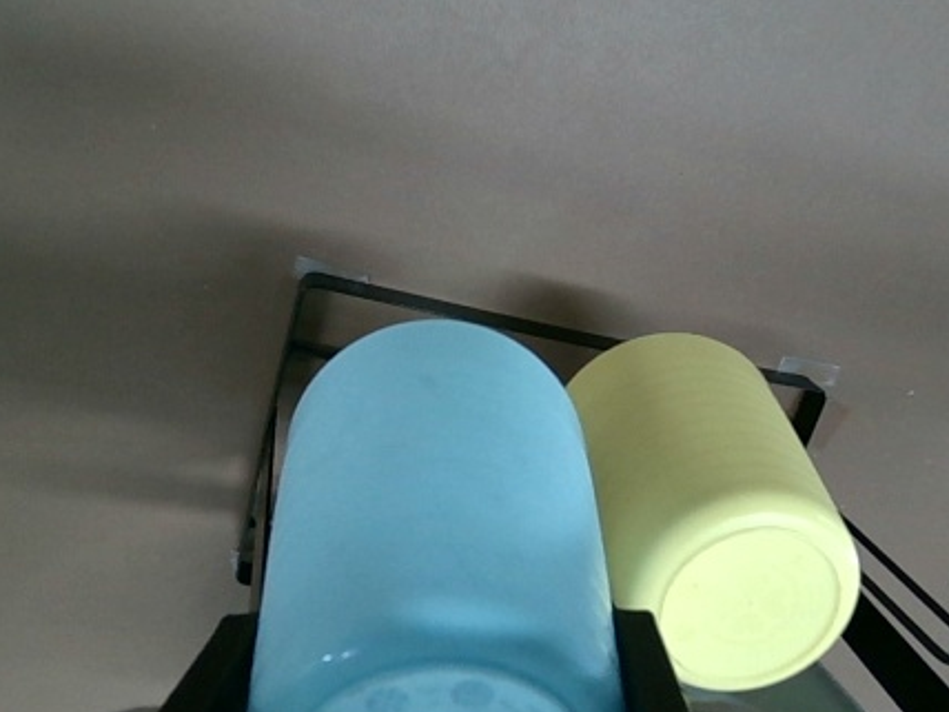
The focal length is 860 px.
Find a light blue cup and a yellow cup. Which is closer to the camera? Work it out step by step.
Light blue cup: at (435, 686), depth ≈ 11.5 cm
Yellow cup: at (721, 524), depth ≈ 21.4 cm
Depths: 11.5 < 21.4
Answer: light blue cup
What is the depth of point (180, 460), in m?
0.34
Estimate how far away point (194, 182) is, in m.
0.30
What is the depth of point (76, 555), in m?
0.34
